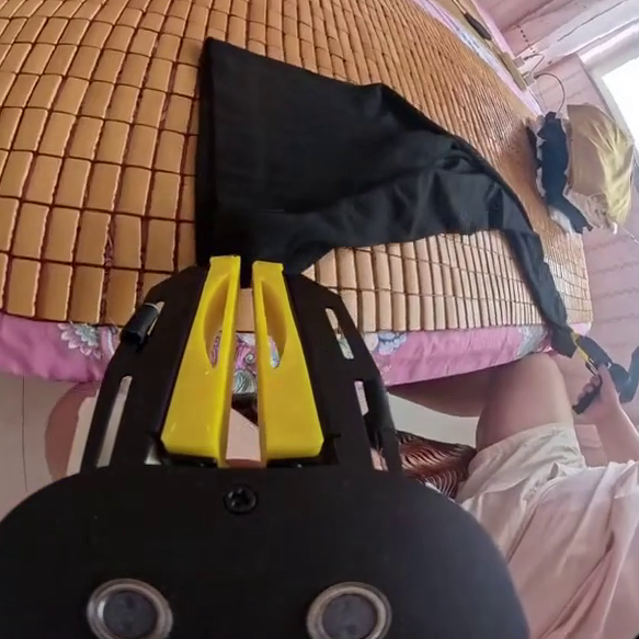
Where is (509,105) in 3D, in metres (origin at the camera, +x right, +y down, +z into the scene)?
(0.660, -0.628, 0.756)

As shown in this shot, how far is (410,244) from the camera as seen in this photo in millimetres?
349

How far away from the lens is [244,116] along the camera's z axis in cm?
23.0

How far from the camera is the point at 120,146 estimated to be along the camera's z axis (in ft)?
0.572

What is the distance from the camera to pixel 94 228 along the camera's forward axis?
6.63 inches

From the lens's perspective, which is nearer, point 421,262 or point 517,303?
point 421,262

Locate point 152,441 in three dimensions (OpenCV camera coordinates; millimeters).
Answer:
(-35, 29, 61)

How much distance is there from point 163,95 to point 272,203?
0.137 metres

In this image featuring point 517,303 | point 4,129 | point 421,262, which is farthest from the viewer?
point 517,303

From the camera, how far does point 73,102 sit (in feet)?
0.484

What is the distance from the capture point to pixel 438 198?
36.6 centimetres

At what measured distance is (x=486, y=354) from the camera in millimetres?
480

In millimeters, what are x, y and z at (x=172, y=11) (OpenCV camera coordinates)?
(-140, -323, 190)

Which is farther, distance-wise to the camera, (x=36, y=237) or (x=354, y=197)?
(x=354, y=197)

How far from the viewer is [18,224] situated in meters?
0.134

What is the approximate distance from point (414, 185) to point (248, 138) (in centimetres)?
19.7

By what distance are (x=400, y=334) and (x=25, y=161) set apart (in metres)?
0.378

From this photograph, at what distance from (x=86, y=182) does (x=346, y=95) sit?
0.995ft

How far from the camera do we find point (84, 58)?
0.477ft

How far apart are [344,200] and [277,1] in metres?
0.319

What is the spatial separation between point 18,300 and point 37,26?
26.8 cm

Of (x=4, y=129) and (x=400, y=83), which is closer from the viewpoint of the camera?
(x=4, y=129)

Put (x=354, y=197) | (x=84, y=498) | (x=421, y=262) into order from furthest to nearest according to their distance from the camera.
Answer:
1. (x=421, y=262)
2. (x=354, y=197)
3. (x=84, y=498)
